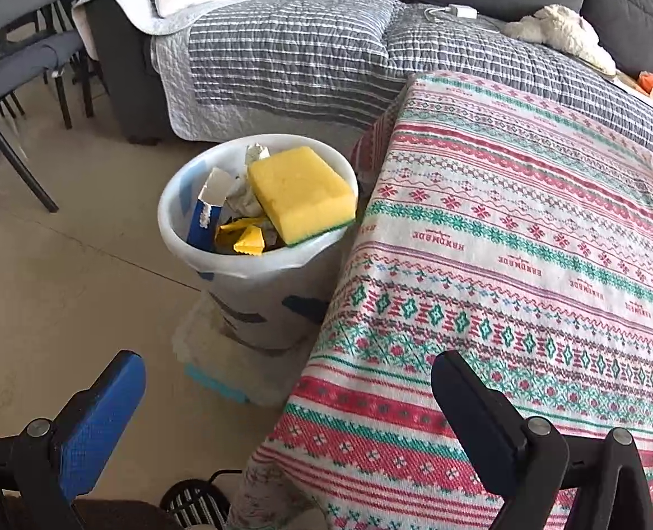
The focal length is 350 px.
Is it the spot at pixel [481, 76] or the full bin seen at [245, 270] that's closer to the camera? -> the full bin seen at [245, 270]
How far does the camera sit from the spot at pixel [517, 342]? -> about 20.1 cm
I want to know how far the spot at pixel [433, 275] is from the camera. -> about 23.5 cm
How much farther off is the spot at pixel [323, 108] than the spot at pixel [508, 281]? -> about 39.1 cm
